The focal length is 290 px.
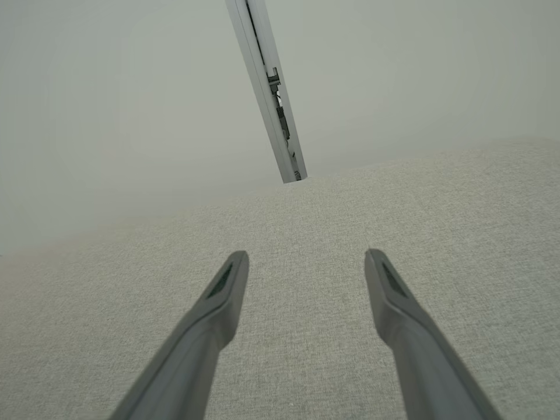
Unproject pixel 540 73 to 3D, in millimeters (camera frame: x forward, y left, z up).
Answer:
(583, -560, 297)

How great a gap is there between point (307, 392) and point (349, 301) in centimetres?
7.0

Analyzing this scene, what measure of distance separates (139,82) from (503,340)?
76.5 centimetres

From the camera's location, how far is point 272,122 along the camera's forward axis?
2.288ft

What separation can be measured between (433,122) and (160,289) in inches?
26.28

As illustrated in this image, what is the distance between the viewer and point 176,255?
13.11 inches

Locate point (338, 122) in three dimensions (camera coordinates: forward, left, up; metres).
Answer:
(0.687, -0.138, 0.204)

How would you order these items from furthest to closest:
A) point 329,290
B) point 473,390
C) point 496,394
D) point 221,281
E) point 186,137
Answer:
point 186,137
point 329,290
point 496,394
point 221,281
point 473,390

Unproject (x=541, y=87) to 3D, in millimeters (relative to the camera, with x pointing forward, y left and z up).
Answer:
(595, -573, 273)

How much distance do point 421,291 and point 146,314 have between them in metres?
0.23

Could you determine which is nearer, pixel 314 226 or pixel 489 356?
pixel 489 356

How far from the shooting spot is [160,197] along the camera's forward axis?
80.5cm

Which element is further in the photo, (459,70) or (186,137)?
(186,137)

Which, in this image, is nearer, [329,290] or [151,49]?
[329,290]

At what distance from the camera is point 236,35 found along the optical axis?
614mm

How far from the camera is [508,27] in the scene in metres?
0.56

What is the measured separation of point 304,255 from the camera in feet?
0.87

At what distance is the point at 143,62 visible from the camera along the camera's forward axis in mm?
651

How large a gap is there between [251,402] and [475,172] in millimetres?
337

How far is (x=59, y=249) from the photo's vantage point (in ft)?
1.55

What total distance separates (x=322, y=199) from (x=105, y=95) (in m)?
0.60

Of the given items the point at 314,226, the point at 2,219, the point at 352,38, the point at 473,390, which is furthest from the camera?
the point at 2,219

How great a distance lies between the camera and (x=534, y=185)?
0.903 ft
